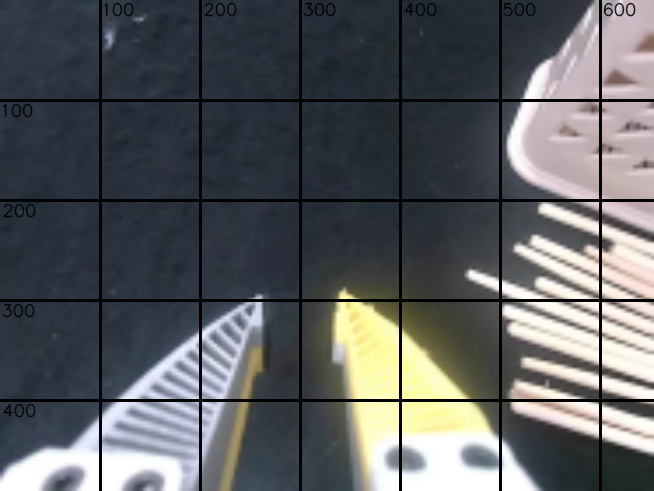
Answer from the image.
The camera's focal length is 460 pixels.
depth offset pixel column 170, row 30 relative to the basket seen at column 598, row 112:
2.8 in
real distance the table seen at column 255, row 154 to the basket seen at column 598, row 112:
5.3 in
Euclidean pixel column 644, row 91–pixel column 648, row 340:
4.0 in
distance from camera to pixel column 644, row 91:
5.3 in
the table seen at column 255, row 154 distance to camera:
8.3 in
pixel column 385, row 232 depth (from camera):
7.9 in
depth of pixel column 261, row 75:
8.8 in
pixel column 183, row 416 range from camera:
3.2 in
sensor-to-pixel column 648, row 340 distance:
7.1 in
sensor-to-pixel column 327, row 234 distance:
7.8 in
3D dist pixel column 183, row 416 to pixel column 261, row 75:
7.1 in
